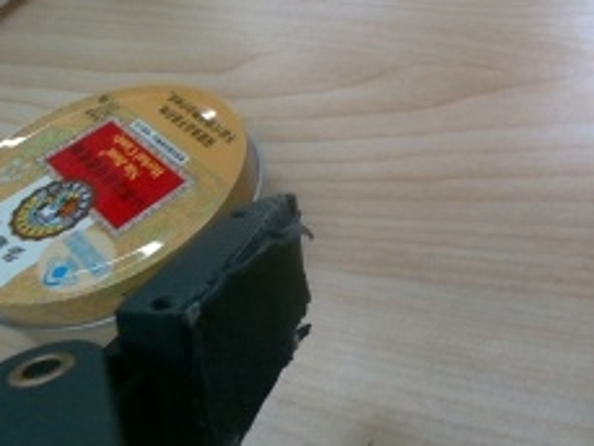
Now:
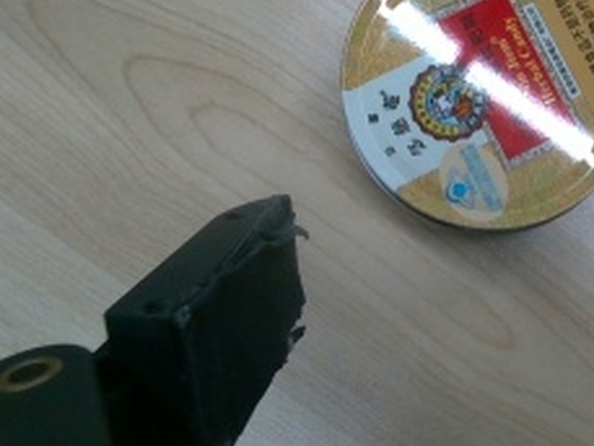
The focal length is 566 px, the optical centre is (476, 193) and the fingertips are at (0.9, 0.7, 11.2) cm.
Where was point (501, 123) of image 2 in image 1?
[109, 204]
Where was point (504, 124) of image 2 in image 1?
[112, 204]
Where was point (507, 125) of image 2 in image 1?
[115, 204]
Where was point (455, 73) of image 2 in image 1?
[61, 186]
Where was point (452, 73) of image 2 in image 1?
[59, 187]
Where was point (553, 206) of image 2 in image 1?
[168, 248]
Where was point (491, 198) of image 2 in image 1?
[97, 266]
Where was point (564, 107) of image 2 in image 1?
[173, 173]
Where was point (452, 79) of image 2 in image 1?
[58, 191]
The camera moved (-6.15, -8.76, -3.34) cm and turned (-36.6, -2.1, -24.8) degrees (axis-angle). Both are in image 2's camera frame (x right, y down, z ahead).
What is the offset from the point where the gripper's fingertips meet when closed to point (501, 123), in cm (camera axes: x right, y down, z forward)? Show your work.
Match in image 1: (109, 204)
Lens distortion: small
With the camera's turn undone = (109, 204) rotated by (36.6, 2.1, 24.8) degrees = (150, -421)
Shift in y = -421 - 123 = -544 px
Pixels from centre = -421 - 193 = -614 px
Depth = (focal length · move down - pixels from centre · move ahead) / shift = (566 · (-8.76) - (-614) · (-3.34)) / (-544) = (-4958.16 - 2050.76) / (-544) = -7008.92 / (-544) = 12.9 cm
Right of the camera = (x - centre x) · depth / focal length = (501 - 476) · 12.9 / 566 = 0.6 cm
Down from the camera = (y - centre y) · depth / focal length = (123 - 193) · 12.9 / 566 = -1.6 cm
From the fingertips = (right, down, depth) - fingertips = (0.6, -1.6, 12.9) - (0.9, 0.7, 11.2) = (-0.3, -2.3, 1.7) cm
Would the fingertips close on that exact spot? no
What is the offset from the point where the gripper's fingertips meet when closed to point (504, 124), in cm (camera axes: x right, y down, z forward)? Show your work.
Match in image 1: (112, 204)
Lens distortion: small
With the camera's turn undone = (112, 204) rotated by (36.6, 2.1, 24.8) degrees = (154, -419)
Shift in y = -419 - 124 = -543 px
Pixels from centre = -419 - 193 = -612 px
Depth = (focal length · move down - pixels from centre · move ahead) / shift = (566 · (-8.76) - (-612) · (-3.34)) / (-543) = (-4958.16 - 2044.08) / (-543) = -7002.24 / (-543) = 12.9 cm
Right of the camera = (x - centre x) · depth / focal length = (504 - 476) · 12.9 / 566 = 0.6 cm
Down from the camera = (y - centre y) · depth / focal length = (124 - 193) · 12.9 / 566 = -1.6 cm
From the fingertips = (right, down, depth) - fingertips = (0.6, -1.6, 12.9) - (0.9, 0.7, 11.2) = (-0.3, -2.3, 1.7) cm
Would the fingertips close on that exact spot? no
